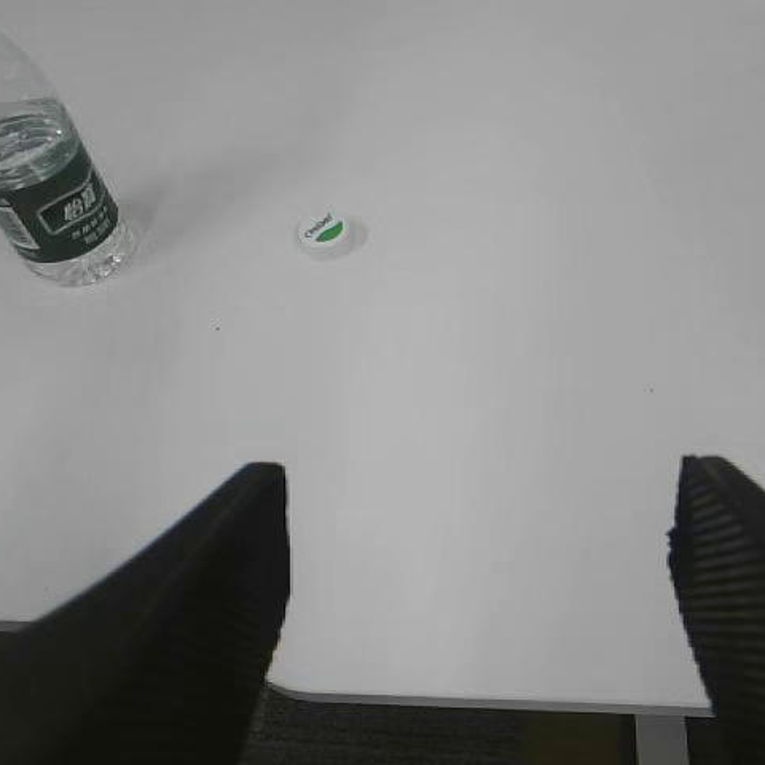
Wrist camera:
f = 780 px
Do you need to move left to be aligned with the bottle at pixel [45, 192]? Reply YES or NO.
YES
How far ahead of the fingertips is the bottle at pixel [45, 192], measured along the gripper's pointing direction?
31.5 cm
